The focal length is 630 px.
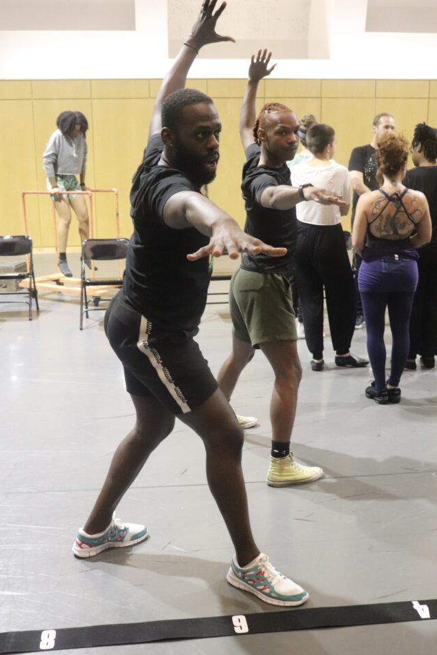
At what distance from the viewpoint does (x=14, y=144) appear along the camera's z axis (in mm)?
9678

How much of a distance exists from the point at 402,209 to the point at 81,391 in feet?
7.11

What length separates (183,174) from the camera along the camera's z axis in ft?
5.45

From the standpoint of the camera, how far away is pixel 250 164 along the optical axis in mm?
2686

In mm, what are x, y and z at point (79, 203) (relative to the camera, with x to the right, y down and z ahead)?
(-1546, -1385, 7054)

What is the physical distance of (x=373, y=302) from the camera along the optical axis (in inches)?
142

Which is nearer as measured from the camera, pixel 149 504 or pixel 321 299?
pixel 149 504

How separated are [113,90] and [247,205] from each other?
25.6 ft

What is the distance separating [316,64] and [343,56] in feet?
1.40

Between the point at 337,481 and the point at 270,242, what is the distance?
1076 millimetres

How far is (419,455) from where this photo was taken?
3001 millimetres

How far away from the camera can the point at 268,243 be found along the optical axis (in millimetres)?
2646

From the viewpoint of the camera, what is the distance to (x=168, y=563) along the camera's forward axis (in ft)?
7.20

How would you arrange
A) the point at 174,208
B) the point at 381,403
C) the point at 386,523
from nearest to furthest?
the point at 174,208 < the point at 386,523 < the point at 381,403

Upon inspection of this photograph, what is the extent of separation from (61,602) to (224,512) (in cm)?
58

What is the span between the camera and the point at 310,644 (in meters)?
1.81

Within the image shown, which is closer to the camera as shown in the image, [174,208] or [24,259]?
[174,208]

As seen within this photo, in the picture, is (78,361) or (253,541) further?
(78,361)

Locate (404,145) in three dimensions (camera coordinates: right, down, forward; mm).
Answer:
(983, -958, 3344)

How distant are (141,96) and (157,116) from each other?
8.17 metres

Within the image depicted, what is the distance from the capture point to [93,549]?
2227 millimetres

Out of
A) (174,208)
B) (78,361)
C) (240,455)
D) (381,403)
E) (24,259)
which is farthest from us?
(24,259)

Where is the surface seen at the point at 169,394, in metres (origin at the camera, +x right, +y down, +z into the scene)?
(-0.14, 0.20, 1.85)
